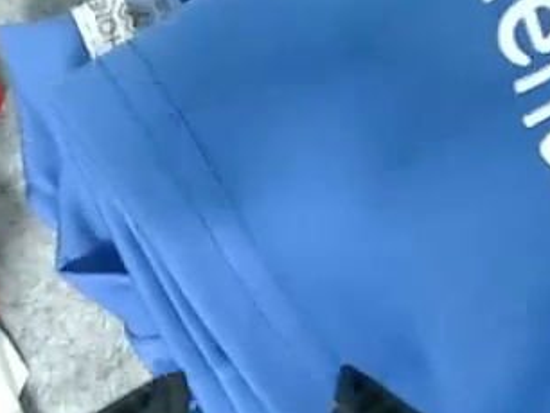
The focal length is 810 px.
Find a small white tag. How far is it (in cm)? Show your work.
Pixel: (105, 22)
Endpoints: (82, 34), (129, 13)
Size in the image = √((129 − 82)² + (34 − 13)²) = 51 px
Real size ≈ 1.0 cm
Distance from the camera = focal length × real size ÷ size in the image = 810 × 1.0 ÷ 51 = 15.9 cm
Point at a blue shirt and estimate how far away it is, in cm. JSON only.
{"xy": [461, 135], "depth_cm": 15.2}
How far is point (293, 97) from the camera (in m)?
0.147
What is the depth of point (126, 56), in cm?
14.3
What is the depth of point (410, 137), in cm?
15.1
